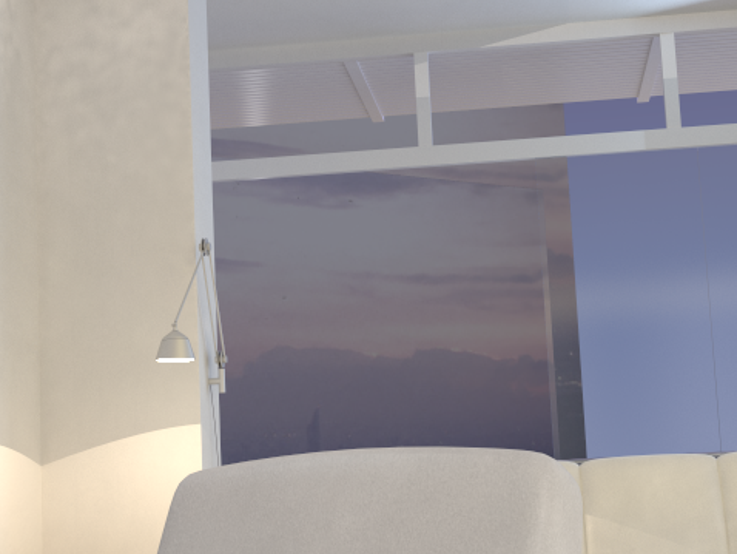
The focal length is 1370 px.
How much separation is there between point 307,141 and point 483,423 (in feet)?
11.7

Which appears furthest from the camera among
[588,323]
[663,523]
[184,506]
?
[588,323]

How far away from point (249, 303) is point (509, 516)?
38.0 feet

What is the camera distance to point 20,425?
5.74 meters

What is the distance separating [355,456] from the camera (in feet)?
6.57

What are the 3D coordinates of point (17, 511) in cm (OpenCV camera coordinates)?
(-144, 96, 565)

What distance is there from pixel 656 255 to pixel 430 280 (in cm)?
635

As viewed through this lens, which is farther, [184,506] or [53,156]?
[53,156]

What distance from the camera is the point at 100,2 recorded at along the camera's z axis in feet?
20.4

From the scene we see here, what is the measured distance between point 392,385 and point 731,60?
596cm

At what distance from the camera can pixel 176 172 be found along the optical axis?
6.05 m

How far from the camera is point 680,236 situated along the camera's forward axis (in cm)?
832

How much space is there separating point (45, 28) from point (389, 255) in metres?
8.33

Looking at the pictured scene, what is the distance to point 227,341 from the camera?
13.2 metres

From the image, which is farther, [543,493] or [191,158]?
[191,158]

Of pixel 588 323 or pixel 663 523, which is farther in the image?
pixel 588 323

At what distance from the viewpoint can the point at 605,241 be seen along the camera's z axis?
27.5 feet

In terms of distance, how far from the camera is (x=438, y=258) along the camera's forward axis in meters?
14.7

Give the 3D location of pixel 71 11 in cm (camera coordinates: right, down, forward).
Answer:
(-134, -119, 622)

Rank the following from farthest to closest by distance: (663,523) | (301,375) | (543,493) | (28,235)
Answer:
(301,375) → (28,235) → (663,523) → (543,493)

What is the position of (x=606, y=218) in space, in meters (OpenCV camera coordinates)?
(1.47, -0.36, 8.39)

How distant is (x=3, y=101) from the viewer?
19.1 ft

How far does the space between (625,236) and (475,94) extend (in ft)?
6.36
